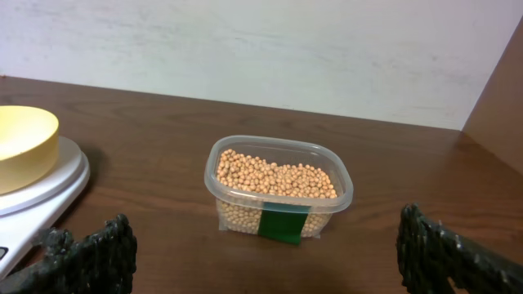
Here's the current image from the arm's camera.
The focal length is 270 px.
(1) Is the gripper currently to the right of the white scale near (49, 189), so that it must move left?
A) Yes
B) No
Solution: A)
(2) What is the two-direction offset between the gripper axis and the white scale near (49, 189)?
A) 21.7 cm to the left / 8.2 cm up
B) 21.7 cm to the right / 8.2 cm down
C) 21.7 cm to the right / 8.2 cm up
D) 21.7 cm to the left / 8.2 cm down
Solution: D)
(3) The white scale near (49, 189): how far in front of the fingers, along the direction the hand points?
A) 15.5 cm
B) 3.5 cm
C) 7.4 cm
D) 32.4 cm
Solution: A)
